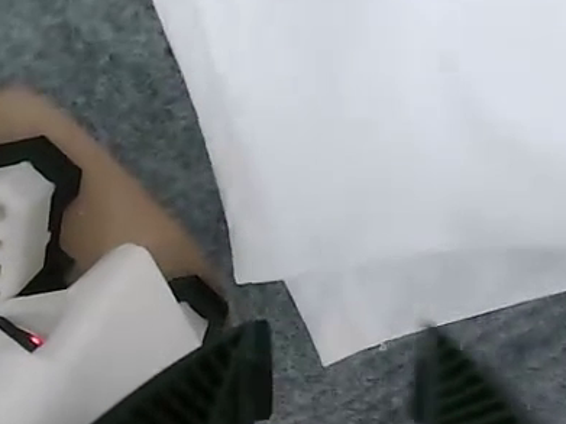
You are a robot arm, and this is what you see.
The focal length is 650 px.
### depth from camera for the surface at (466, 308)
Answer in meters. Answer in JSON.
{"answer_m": 0.172}

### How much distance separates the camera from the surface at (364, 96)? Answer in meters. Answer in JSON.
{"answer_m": 0.152}

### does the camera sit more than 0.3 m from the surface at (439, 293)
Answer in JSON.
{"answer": false}

